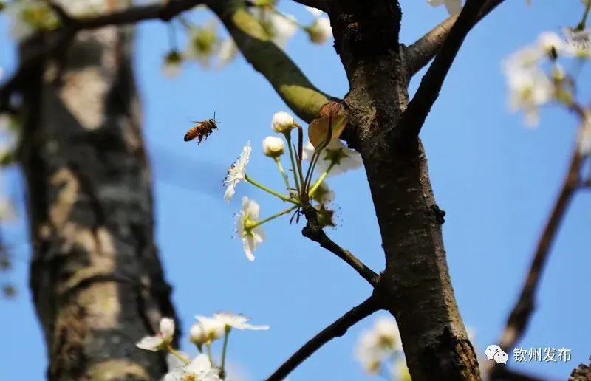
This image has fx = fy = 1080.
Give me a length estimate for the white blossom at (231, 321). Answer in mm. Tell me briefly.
Somewhere around 32 mm.
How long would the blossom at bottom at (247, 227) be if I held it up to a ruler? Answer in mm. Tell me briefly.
Estimated 25 mm.
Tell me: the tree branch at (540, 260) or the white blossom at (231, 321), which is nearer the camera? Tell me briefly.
The white blossom is closer to the camera.
